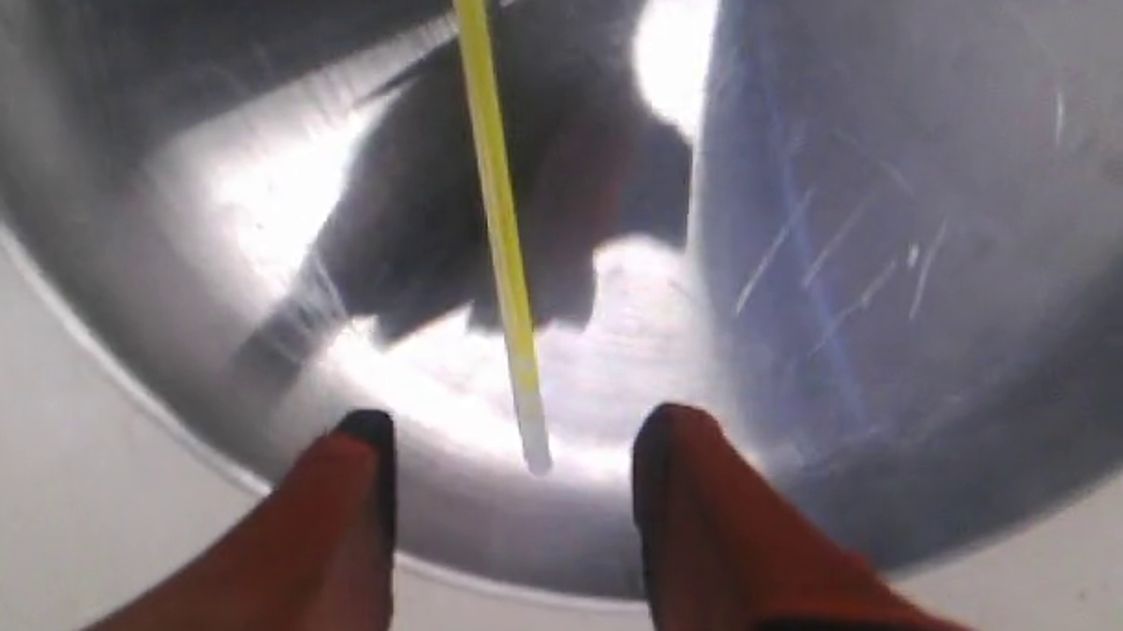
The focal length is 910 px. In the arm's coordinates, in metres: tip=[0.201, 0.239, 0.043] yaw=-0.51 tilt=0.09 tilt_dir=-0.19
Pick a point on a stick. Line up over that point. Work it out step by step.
Stick: pixel (481, 107)
Where the gripper would land: (500, 319)
Gap right in the picture ≈ -0.004 m
Gap up in the picture ≈ 0.039 m
Picture right, in the arm's axes = (cos(yaw), sin(yaw)) = (cos(-0.51), sin(-0.51)) = (0.873, -0.488)
Picture up, in the arm's axes = (-sin(yaw), cos(yaw)) = (0.488, 0.873)
Move = gap right × picture right + gap up × picture up = -0.004 × (0.873, -0.488) + 0.039 × (0.488, 0.873) = (0.016, 0.036) m
Target = tip + move = (0.201, 0.239) + (0.016, 0.036) = (0.217, 0.275) m
Distance to move = √(0.016² + 0.036²) = 0.039 m
Lined up to begin with (within 0.02 m)? 0.039 ≥ 0.02, so no
